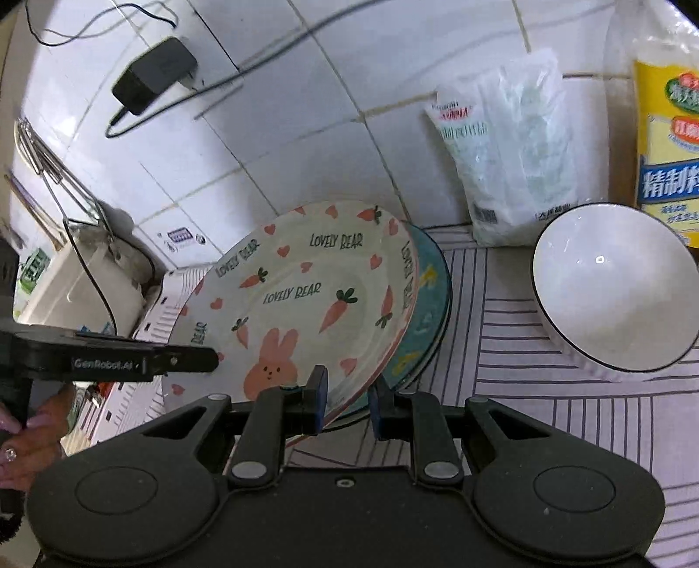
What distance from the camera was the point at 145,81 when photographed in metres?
0.170

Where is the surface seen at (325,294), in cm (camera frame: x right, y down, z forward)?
(-1.2, -0.6, 20.5)

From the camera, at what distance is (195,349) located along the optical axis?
0.191 meters

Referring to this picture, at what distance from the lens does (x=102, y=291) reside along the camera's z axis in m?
0.453

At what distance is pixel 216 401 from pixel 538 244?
187 millimetres

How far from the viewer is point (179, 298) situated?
0.487m

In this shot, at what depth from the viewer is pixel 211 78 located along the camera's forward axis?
0.228 m

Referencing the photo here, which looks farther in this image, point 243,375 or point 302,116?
point 302,116

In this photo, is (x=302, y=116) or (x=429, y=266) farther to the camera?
(x=302, y=116)

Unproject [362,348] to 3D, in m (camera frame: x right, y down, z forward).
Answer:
(0.009, 0.023, 0.163)

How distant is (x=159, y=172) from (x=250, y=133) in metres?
0.171

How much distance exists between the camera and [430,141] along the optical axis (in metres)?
0.245

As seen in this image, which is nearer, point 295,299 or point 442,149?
point 295,299

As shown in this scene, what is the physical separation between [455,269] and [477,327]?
0.063 meters

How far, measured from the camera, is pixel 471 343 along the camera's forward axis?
0.726 ft

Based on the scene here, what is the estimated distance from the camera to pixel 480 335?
221 mm

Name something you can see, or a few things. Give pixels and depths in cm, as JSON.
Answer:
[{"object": "blue plate", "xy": [430, 306], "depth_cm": 20.9}, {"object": "white bowl", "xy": [612, 292], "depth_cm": 16.7}]
